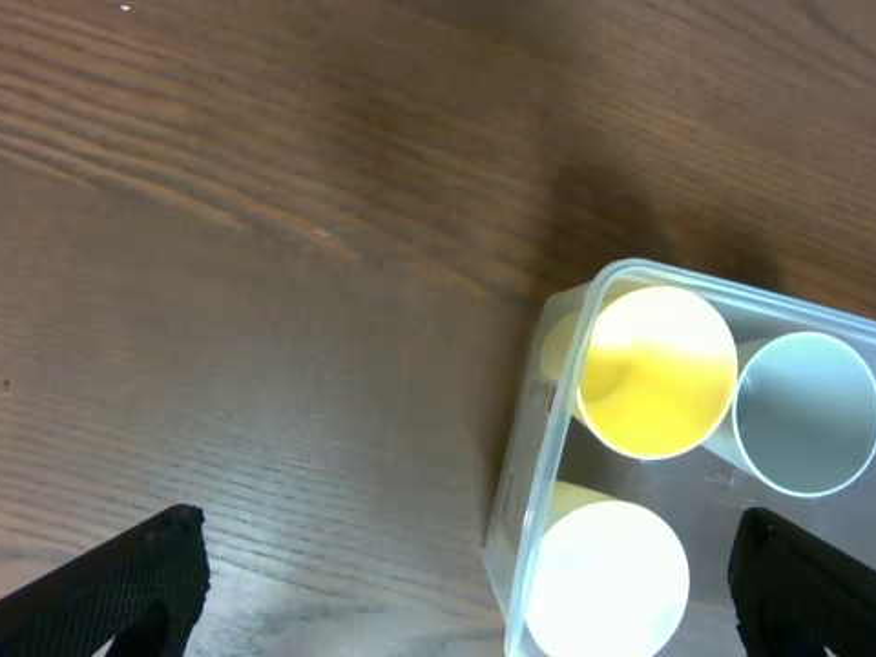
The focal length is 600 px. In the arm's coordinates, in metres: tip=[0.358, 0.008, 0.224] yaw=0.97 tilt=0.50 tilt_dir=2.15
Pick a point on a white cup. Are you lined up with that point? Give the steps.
White cup: pixel (798, 435)
Where the gripper would land: (371, 393)
Error right in the image ≈ 0.218 m
Error up in the image ≈ -0.018 m
Image right, in the arm's axes = (cos(yaw), sin(yaw)) = (cos(0.97), sin(0.97)) = (0.565, 0.825)
Image up, in the arm's axes = (-sin(yaw), cos(yaw)) = (-0.825, 0.565)
Move = error right × image right + error up × image up = 0.218 × (0.565, 0.825) + (-0.018) × (-0.825, 0.565) = (0.138, 0.170) m
Target = tip + move = (0.358, 0.008) + (0.138, 0.170) = (0.496, 0.178) m
Distance to move = √(0.138² + 0.170²) = 0.219 m
Lined up (within 0.02 m)? 0.219 ≥ 0.02, so no
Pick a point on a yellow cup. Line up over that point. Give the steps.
Yellow cup: pixel (657, 389)
Where the gripper would land: (371, 393)
Error right in the image ≈ 0.148 m
Error up in the image ≈ 0.005 m
Image right, in the arm's axes = (cos(yaw), sin(yaw)) = (cos(0.97), sin(0.97)) = (0.565, 0.825)
Image up, in the arm's axes = (-sin(yaw), cos(yaw)) = (-0.825, 0.565)
Move = error right × image right + error up × image up = 0.148 × (0.565, 0.825) + 0.005 × (-0.825, 0.565) = (0.079, 0.125) m
Target = tip + move = (0.358, 0.008) + (0.079, 0.125) = (0.437, 0.133) m
Distance to move = √(0.079² + 0.125²) = 0.148 m
Lined up to begin with (within 0.02 m)? 0.148 ≥ 0.02, so no
